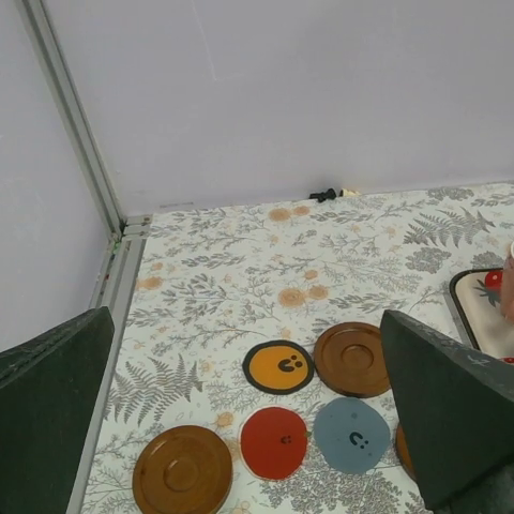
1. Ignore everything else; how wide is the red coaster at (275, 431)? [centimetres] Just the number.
7.5
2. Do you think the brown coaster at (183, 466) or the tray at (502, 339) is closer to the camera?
brown coaster
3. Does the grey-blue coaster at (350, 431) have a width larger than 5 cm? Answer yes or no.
Yes.
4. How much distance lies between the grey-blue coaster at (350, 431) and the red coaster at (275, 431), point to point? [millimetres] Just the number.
85
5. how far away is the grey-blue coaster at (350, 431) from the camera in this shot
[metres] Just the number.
0.520
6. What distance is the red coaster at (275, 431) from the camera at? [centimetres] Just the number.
53.1
